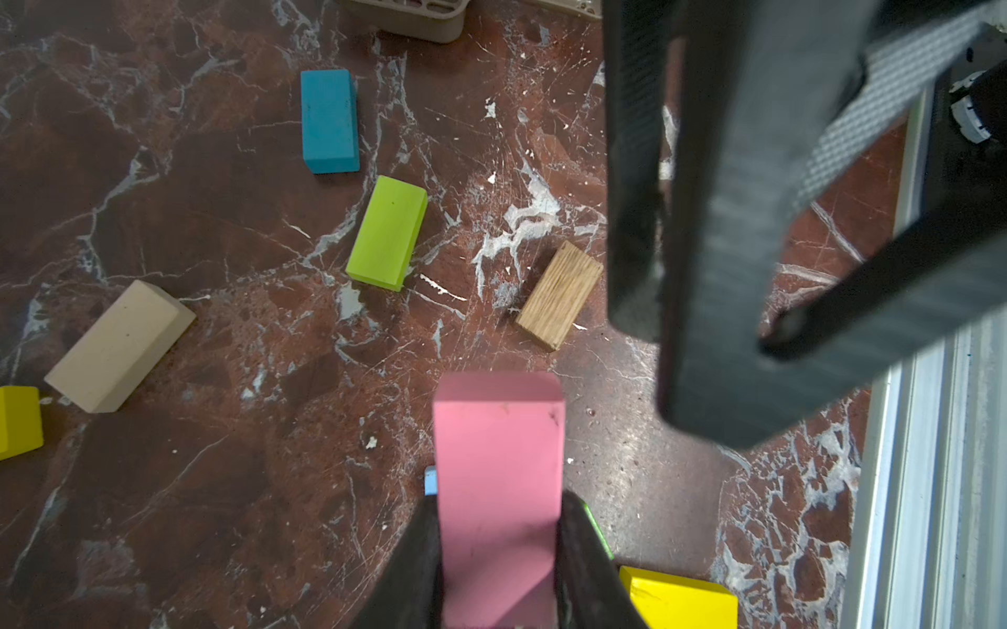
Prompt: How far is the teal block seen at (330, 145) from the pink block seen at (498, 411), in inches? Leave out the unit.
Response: 8.3

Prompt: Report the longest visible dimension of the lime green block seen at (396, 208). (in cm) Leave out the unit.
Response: 6.2

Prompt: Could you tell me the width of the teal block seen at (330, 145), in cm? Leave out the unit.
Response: 3.3

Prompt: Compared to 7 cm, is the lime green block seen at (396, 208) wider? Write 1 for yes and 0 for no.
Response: 0

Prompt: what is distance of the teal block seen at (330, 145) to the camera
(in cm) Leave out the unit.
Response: 21.6

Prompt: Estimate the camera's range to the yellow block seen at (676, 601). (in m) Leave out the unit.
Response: 0.184

